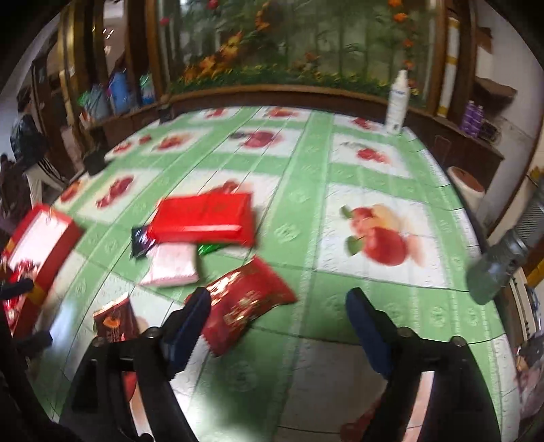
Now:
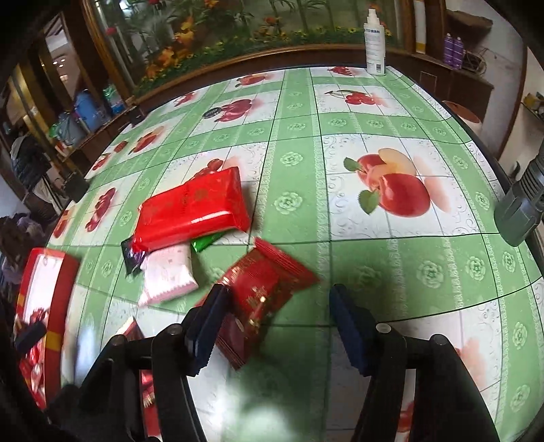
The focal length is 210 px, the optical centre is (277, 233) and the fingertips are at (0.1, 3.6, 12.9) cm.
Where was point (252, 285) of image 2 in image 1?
[243, 291]
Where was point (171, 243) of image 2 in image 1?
[182, 241]
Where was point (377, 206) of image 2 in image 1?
[360, 251]
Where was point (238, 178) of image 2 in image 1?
[250, 203]
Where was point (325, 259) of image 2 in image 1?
[306, 284]
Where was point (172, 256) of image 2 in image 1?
[180, 251]
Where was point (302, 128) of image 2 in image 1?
[313, 171]
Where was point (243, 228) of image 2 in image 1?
[246, 244]
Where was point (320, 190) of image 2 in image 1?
[315, 228]
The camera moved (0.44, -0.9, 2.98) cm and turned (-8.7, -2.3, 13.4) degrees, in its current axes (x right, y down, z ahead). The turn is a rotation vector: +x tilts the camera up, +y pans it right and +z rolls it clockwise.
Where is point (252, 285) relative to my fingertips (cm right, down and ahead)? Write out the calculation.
Same point in image 1: (243, 291)
Lens distortion: small
With the camera's turn undone = (243, 291) rotated by (8.7, 2.3, -13.4) degrees = (263, 263)
Disparity in y = 263 − 285 = -22 px
Pixels from centre = 263 − 233 = 30 px
Depth = (focal length × move down − pixels from centre × move ahead) / disparity = (210 × (-0.9) − 30 × 2.98) / (-22) = (-189 − 89.4) / (-22) = -278.4 / (-22) = 12.7 cm
Right of the camera = (x − centre x) × depth / focal length = (252 − 277) × 12.7 / 210 = -1.5 cm
Down from the camera = (y − centre y) × depth / focal length = (285 − 233) × 12.7 / 210 = 3.1 cm
Offset = (right, down, depth) − fingertips = (-1.5, 3.1, 12.7) − (0.1, 3.6, 12.9) = (-1.6, -0.5, -0.2) cm
Would the fingertips close on that exact spot? yes
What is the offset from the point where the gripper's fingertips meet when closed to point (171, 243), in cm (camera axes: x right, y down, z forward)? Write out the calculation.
Same point in image 1: (182, 241)
Lens distortion: too large to triangulate
Estimated depth ≈ 14.3 cm
Right of the camera ≈ -7.9 cm
Down from the camera ≈ 0.7 cm
Offset = (right, down, depth) − fingertips = (-7.9, 0.7, 14.3) − (0.1, 3.6, 12.9) = (-8.0, -2.9, 1.4) cm
Would the fingertips close on that exact spot? no
